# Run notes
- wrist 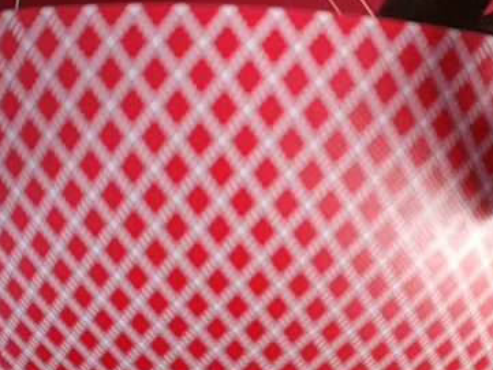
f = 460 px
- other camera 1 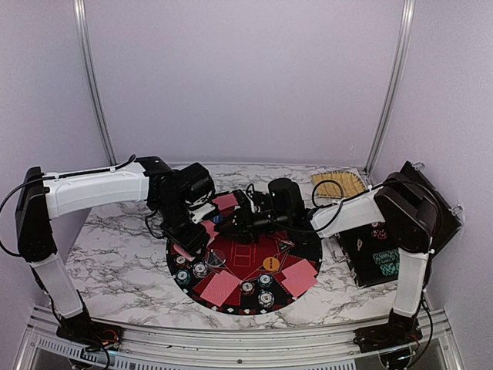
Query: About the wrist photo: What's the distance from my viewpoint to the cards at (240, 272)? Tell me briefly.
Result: Close to 4.4 cm.
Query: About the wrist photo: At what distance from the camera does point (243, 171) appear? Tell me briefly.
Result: Around 4.2 cm.
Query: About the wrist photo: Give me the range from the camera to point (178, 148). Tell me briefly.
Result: 4.1 cm from the camera.
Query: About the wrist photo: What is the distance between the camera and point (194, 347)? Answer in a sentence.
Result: The depth is 4.7 cm.
